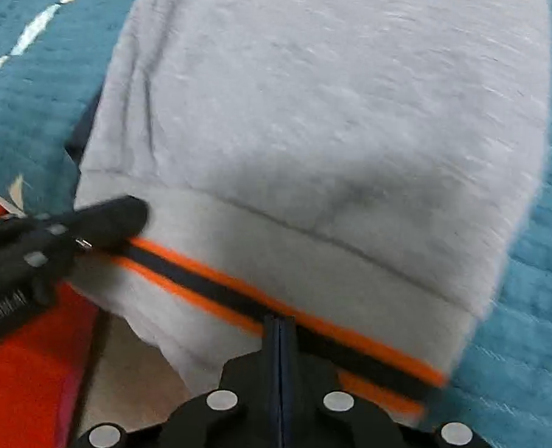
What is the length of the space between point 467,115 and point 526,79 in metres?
0.04

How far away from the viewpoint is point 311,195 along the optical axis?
12.9 centimetres

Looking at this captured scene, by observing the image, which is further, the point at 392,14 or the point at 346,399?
the point at 392,14

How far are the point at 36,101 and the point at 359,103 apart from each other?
30.0 cm

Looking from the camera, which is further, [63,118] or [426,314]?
[63,118]

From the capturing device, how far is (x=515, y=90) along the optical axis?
115 mm

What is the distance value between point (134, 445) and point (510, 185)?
0.14 m

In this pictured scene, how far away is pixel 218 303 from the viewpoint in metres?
0.13

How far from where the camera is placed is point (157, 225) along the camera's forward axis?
15.2 centimetres

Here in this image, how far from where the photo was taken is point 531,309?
0.346 feet

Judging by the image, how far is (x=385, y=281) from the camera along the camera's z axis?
4.51 inches

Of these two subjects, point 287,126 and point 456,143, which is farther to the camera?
point 287,126

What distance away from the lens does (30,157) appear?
0.25 meters

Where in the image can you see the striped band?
(215, 289)

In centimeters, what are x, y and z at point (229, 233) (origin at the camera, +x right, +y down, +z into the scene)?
(-1.7, 0.4, 13.8)

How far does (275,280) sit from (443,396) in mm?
70

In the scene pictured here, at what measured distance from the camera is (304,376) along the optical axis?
88mm

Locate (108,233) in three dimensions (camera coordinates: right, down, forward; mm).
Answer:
(-71, 4, 147)
